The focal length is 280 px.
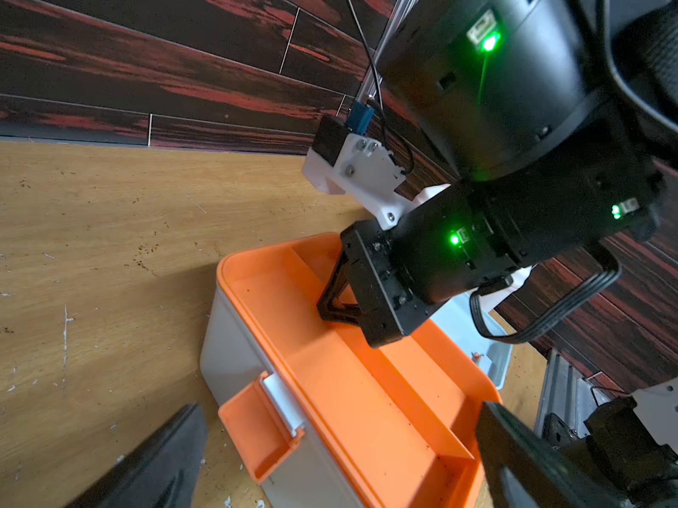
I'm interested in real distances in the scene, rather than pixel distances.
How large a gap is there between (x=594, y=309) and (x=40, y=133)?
97.9 centimetres

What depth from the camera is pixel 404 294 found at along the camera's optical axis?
16.8 centimetres

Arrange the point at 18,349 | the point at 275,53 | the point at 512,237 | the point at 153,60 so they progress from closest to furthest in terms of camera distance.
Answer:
the point at 512,237 < the point at 18,349 < the point at 153,60 < the point at 275,53

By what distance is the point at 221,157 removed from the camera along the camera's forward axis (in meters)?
0.557

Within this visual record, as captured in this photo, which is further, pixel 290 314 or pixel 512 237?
pixel 290 314

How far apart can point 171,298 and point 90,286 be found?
74mm

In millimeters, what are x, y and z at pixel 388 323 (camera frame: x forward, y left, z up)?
(156, -27, -36)

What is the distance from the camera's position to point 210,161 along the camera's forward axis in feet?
1.744

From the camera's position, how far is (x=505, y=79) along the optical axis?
3.76 inches

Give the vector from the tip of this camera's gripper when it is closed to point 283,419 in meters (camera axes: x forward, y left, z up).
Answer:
(0.073, 0.032, -0.040)

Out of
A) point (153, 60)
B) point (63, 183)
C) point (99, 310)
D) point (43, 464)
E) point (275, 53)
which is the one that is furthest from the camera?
point (275, 53)

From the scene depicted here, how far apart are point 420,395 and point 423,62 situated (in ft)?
0.644

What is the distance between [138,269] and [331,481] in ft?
0.962

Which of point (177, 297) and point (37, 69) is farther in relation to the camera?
point (37, 69)

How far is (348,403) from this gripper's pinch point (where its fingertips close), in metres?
0.117

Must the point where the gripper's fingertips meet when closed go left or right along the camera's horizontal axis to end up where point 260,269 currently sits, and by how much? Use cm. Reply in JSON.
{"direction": "left", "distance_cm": 6.5}

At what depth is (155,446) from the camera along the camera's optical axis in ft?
0.218

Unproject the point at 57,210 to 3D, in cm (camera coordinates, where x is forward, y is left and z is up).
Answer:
(32.8, 32.7, 4.8)

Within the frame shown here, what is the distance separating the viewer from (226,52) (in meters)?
0.490

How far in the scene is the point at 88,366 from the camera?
0.240m

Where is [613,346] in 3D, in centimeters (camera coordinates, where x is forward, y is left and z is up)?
(55.8, -53.5, -17.0)

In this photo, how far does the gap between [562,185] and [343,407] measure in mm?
174

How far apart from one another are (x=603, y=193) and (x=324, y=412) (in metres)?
0.182

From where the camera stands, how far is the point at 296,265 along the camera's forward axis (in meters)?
0.253

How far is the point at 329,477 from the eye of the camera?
6.57 inches

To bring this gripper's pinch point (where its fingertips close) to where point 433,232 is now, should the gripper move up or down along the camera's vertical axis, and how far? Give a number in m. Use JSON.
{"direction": "up", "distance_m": 0.063}

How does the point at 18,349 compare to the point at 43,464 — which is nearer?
the point at 43,464
